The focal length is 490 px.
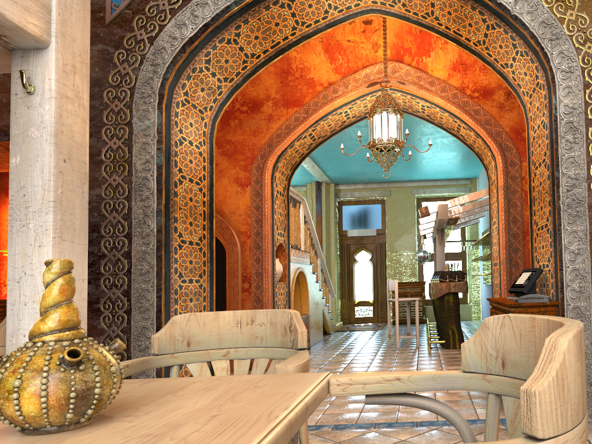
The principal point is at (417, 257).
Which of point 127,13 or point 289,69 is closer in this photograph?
point 127,13

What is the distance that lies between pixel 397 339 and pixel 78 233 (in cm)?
725

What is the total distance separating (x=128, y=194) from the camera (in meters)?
4.50

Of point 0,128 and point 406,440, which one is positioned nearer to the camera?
point 406,440

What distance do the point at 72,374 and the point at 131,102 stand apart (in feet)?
14.6

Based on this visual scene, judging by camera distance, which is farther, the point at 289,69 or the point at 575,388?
the point at 289,69

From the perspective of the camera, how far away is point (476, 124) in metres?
7.63

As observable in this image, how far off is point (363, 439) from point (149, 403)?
3066 millimetres

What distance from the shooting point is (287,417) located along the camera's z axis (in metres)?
1.02

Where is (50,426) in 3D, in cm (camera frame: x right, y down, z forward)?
(-68, 32, 93)

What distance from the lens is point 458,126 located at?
27.0 ft

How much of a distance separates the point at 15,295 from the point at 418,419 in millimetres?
3220

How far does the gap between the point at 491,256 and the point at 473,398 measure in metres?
3.74

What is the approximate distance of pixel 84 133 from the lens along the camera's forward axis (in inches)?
102

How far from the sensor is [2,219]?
7769 mm

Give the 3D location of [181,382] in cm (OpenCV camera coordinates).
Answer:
(-67, 36, 142)

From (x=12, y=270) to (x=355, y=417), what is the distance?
308 centimetres

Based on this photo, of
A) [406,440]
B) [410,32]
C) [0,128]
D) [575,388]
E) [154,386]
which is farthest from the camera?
[410,32]

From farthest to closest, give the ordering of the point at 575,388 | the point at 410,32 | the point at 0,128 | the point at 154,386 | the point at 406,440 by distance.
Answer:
the point at 410,32
the point at 0,128
the point at 406,440
the point at 154,386
the point at 575,388

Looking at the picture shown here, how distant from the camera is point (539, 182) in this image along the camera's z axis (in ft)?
16.6

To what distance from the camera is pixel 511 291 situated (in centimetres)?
517

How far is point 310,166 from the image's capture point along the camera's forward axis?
1294 centimetres

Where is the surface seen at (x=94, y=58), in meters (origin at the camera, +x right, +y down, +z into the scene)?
(-3.01, -1.85, 4.57)
